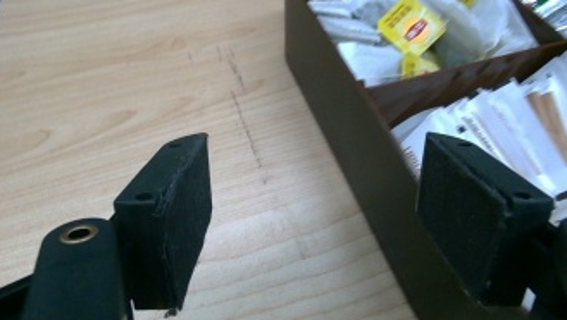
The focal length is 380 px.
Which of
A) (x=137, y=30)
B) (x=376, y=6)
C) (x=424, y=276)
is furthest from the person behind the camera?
(x=137, y=30)

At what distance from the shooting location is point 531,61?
0.616ft

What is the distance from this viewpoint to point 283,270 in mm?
174

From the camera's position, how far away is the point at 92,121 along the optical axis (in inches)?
9.04

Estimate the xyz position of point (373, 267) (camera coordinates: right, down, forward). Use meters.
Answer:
(0.042, 0.051, 0.175)

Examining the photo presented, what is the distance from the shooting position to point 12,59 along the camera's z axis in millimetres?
265

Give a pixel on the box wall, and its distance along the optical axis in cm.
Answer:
(357, 145), 17.4 cm

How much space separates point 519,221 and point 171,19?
0.927 ft

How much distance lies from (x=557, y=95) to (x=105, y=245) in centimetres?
19.9

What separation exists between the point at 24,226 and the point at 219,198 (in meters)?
0.10

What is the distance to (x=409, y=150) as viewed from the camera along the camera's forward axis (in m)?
0.18

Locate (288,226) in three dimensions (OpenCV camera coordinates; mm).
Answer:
(3, 33, 188)

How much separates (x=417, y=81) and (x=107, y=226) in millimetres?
152

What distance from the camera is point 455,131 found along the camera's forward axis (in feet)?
0.56

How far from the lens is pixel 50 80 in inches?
9.92

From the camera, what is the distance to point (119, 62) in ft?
0.86

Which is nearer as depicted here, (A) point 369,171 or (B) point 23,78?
(A) point 369,171
